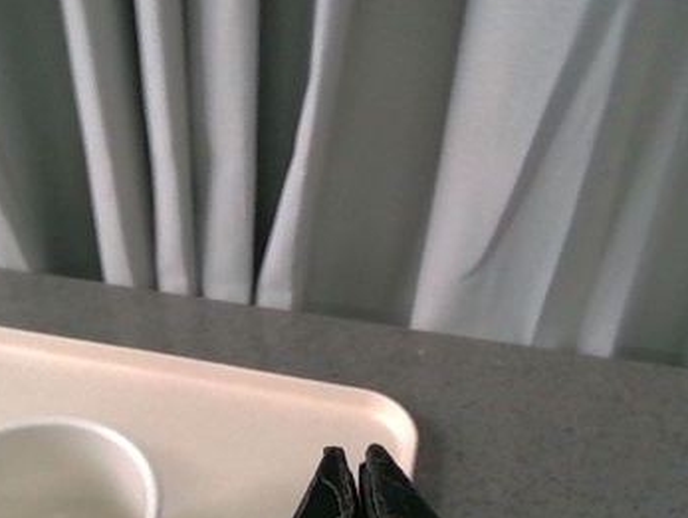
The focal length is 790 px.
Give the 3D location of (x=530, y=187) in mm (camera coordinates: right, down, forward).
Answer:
(99, -38, 431)

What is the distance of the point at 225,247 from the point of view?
1.678 feet

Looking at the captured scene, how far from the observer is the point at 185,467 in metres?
0.410

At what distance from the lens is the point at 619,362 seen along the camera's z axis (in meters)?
0.503

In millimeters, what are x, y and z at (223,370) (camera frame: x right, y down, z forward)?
(-72, 66, 463)

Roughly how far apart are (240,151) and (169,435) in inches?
6.61

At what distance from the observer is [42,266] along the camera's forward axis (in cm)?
57.0

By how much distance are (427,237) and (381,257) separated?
0.141ft

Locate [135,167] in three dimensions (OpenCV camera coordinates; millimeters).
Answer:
(-132, -58, 496)

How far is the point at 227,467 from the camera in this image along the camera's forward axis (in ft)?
1.350

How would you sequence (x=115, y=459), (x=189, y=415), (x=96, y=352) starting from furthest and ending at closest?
(x=96, y=352)
(x=189, y=415)
(x=115, y=459)

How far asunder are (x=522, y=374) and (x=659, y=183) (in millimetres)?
137

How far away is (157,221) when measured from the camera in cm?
51.4

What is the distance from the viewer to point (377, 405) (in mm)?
445

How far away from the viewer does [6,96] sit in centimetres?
50.1

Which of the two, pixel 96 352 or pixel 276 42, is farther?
pixel 96 352

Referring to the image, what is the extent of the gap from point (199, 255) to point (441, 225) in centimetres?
16.6

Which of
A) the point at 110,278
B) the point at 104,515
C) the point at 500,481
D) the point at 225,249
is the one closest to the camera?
the point at 104,515

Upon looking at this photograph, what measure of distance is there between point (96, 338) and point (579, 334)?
309 mm

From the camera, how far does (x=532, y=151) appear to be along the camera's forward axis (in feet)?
1.355

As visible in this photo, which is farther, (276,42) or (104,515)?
(276,42)

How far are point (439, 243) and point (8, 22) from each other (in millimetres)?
297

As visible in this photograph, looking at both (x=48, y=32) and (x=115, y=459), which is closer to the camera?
(x=115, y=459)
